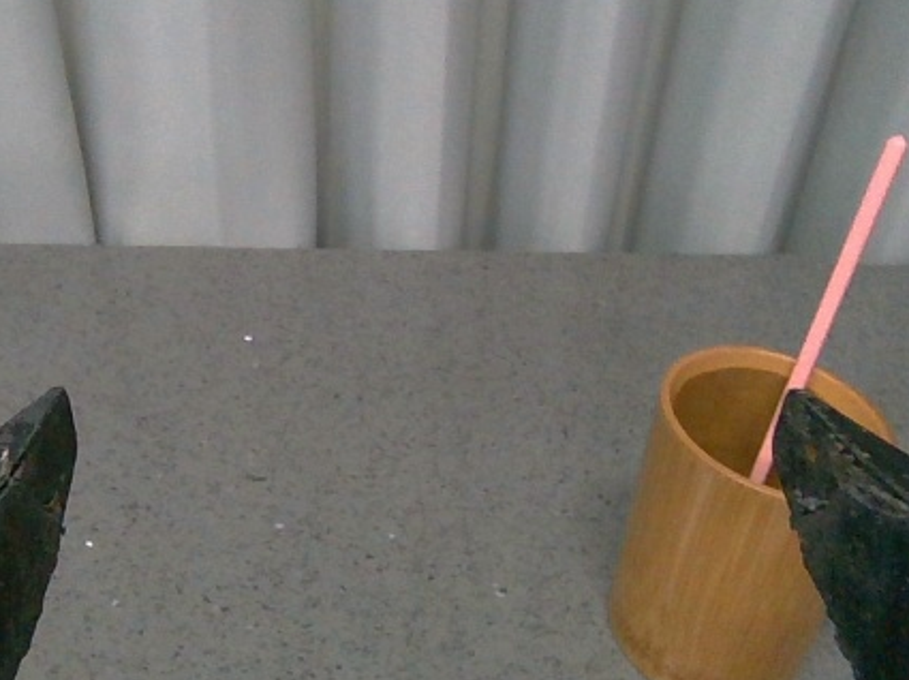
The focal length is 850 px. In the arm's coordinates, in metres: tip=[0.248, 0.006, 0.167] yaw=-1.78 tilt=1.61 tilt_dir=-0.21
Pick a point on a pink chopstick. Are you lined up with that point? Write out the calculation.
Pink chopstick: at (835, 298)
Going straight down, the gripper lands: below the picture
Offset right in the picture ~ 0.182 m
Offset up in the picture ~ 0.199 m
Picture right, in the arm's axes = (cos(yaw), sin(yaw)) = (cos(-1.78), sin(-1.78)) = (-0.208, -0.978)
Picture up, in the arm's axes = (-sin(yaw), cos(yaw)) = (0.978, -0.208)
Move = offset right * picture right + offset up * picture up = 0.182 * (-0.208, -0.978) + 0.199 * (0.978, -0.208) = (0.157, -0.219) m
Target = tip + move = (0.248, 0.006) + (0.157, -0.219) = (0.405, -0.213) m
Length of the move = sqrt(0.157**2 + (-0.219)**2) = 0.269 m
Lined up (within 0.02 m)? 0.269 >= 0.02, so no
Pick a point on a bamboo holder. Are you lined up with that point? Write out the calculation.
Bamboo holder: at (734, 533)
Going straight down, the gripper lands: below the picture
Offset right in the picture ~ 0.127 m
Offset up in the picture ~ 0.135 m
Picture right, in the arm's axes = (cos(yaw), sin(yaw)) = (cos(-1.78), sin(-1.78)) = (-0.208, -0.978)
Picture up, in the arm's axes = (-sin(yaw), cos(yaw)) = (0.978, -0.208)
Move = offset right * picture right + offset up * picture up = 0.127 * (-0.208, -0.978) + 0.135 * (0.978, -0.208) = (0.106, -0.152) m
Target = tip + move = (0.248, 0.006) + (0.106, -0.152) = (0.354, -0.146) m
Length of the move = sqrt(0.106**2 + (-0.152)**2) = 0.185 m
Lined up (within 0.02 m)? 0.185 >= 0.02, so no
